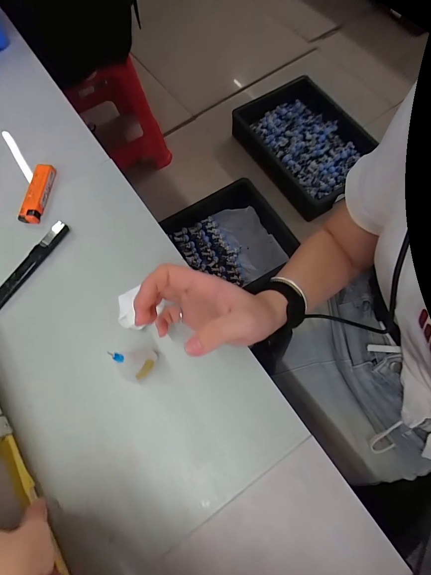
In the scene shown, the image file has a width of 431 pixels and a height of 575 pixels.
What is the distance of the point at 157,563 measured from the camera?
0.24 metres

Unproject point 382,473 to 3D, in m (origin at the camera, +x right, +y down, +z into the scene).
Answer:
(0.242, 0.268, 0.423)

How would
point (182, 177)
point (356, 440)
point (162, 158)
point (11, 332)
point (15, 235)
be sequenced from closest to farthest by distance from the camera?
point (11, 332), point (15, 235), point (356, 440), point (162, 158), point (182, 177)

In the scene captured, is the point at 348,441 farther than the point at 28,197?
Yes

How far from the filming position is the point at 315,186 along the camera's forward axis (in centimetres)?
116.5

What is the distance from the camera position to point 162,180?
1.56 metres

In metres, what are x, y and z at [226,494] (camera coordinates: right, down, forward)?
(0.009, 0.181, 0.257)

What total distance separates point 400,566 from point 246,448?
0.480 ft

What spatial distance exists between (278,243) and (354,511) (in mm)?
994

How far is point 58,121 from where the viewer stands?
20.85 inches

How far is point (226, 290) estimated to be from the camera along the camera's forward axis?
0.810 feet

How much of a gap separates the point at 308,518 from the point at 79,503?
200 millimetres

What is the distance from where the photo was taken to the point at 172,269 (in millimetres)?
244

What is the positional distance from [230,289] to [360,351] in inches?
10.89

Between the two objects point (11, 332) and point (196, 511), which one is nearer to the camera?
point (196, 511)

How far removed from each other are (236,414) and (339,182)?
1.12 metres

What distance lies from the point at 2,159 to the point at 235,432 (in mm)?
634

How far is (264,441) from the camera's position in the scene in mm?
272

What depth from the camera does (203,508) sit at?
0.25 m

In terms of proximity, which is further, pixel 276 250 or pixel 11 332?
pixel 276 250

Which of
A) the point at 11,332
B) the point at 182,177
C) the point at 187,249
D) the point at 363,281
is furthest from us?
the point at 182,177

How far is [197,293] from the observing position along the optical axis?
0.808ft

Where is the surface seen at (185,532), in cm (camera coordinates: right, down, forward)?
(-2.5, 20.8, 24.9)
